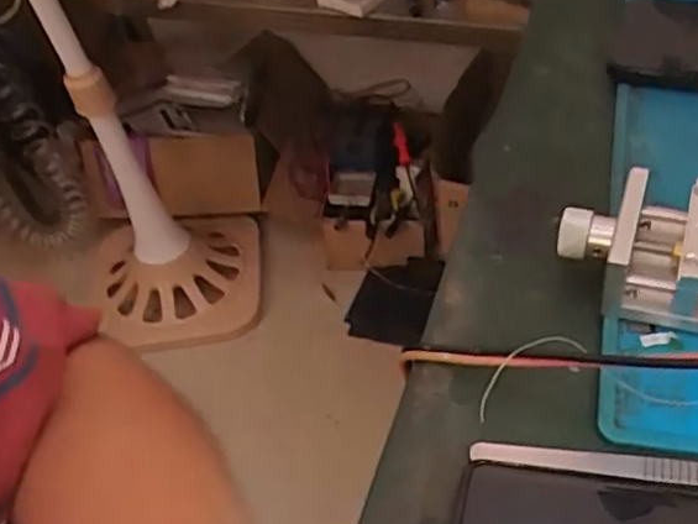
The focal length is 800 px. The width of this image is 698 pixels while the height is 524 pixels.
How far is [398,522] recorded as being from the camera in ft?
0.870

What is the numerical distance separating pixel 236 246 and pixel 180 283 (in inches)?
4.76

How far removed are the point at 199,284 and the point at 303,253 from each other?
179mm

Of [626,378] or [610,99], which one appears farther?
[610,99]

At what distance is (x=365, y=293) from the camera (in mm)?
1331

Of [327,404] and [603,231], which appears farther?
[327,404]

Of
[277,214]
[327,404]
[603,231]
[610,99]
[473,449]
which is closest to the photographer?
[473,449]

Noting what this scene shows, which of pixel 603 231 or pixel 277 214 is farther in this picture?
pixel 277 214

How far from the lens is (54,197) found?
145.7 cm

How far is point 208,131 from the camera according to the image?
57.14 inches

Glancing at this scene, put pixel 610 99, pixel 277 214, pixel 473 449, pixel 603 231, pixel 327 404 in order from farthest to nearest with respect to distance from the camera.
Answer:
pixel 277 214, pixel 327 404, pixel 610 99, pixel 603 231, pixel 473 449

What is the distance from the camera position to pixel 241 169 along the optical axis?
146.6 cm

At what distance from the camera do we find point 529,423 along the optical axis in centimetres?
29.2

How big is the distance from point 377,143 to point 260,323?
35.7 centimetres

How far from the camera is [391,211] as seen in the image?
4.369 ft

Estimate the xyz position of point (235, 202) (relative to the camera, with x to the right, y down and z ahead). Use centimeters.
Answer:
(-20.7, -10.9, 152.9)

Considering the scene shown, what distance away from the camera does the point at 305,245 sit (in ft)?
4.556

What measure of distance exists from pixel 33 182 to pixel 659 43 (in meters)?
1.155

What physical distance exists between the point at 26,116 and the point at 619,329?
1164mm

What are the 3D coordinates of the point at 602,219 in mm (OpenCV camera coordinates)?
(103, -17, 316)

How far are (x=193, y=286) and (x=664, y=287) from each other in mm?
1115

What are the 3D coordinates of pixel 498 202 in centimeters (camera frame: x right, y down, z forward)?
(6.9, -2.7, 35.9)

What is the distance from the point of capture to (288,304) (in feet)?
4.507
